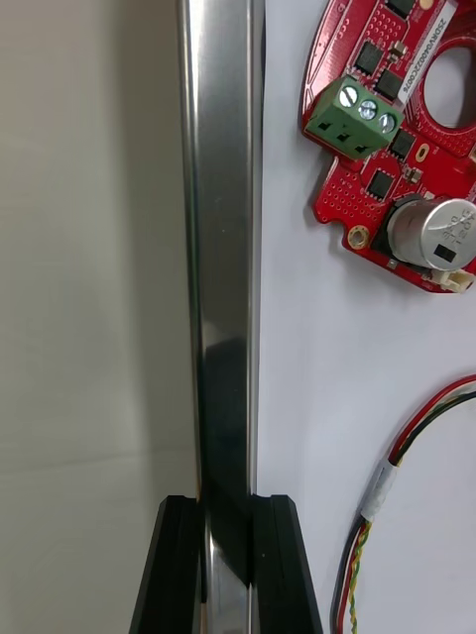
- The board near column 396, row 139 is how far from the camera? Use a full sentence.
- The distance from the camera to the board near column 396, row 139 comes out to 115 mm.
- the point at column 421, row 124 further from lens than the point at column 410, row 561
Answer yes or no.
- No
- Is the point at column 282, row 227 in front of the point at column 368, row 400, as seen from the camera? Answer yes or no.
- Yes
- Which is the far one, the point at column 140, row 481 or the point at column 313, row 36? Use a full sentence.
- Of the point at column 140, row 481 and the point at column 313, row 36, the more distant from the viewpoint is the point at column 140, row 481.
